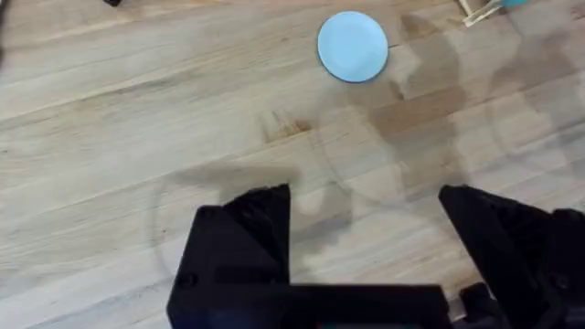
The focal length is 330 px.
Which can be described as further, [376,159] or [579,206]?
[579,206]

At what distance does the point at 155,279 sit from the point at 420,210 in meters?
0.412

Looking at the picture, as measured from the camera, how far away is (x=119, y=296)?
45.6cm

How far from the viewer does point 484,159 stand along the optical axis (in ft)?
1.823

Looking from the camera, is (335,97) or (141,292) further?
(335,97)

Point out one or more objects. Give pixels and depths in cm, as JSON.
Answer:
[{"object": "light blue plate", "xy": [354, 46], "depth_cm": 53.0}]

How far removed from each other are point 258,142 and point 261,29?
6.91 inches

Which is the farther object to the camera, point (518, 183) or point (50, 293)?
point (518, 183)

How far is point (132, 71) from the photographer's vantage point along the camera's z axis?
481mm

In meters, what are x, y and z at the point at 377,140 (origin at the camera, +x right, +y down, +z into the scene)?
(0.139, -0.044, 0.530)

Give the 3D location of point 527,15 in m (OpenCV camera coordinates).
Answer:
(0.422, -0.269, 0.590)

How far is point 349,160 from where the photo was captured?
520 millimetres

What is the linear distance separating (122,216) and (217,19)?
1.050 ft

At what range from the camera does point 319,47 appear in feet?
1.703

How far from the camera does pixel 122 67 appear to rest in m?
0.479

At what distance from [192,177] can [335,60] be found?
0.926 feet

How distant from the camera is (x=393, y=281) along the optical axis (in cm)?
51.6

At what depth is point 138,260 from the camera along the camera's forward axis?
0.463m
